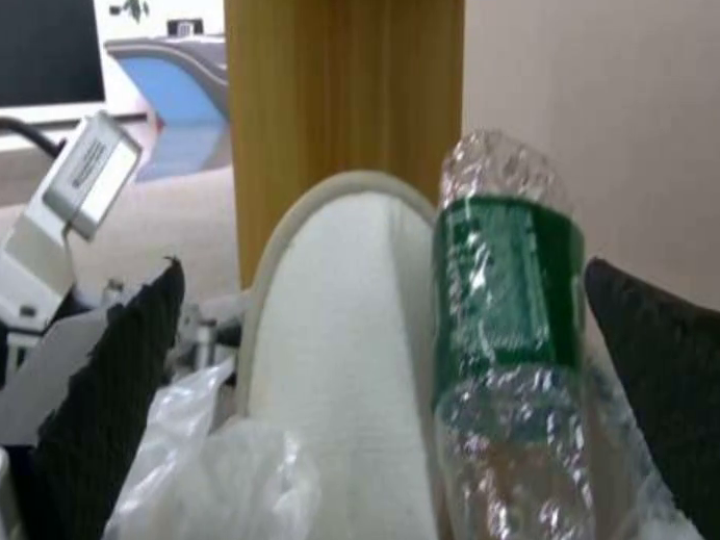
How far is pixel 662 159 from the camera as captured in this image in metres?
0.836

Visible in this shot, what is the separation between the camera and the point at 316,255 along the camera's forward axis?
205mm

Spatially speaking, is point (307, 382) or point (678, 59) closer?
point (307, 382)

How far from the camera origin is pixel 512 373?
144 millimetres

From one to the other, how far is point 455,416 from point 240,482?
0.083m

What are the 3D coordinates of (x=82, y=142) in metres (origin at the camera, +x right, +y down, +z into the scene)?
(-0.117, -0.040, 0.209)

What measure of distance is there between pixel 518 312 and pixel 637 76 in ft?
2.763

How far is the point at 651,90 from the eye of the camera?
0.829 m

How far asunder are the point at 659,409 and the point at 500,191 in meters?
0.081

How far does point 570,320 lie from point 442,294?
4.0 centimetres

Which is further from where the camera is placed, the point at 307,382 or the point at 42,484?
the point at 307,382

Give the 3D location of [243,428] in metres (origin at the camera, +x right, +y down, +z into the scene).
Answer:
(-0.045, 0.046, 0.191)

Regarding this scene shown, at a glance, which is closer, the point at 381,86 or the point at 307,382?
the point at 307,382

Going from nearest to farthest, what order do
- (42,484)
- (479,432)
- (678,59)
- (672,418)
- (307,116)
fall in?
1. (42,484)
2. (672,418)
3. (479,432)
4. (307,116)
5. (678,59)

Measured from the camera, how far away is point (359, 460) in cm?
18.7

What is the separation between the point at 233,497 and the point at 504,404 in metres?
0.099

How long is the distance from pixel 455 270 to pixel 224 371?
0.111m

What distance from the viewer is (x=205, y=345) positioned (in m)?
0.222

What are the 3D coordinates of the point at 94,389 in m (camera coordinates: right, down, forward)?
(-0.044, 0.015, 0.082)

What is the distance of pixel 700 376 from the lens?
8.9cm

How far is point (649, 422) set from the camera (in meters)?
0.102

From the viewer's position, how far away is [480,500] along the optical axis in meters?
0.142

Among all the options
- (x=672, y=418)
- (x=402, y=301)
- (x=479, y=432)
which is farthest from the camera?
(x=402, y=301)
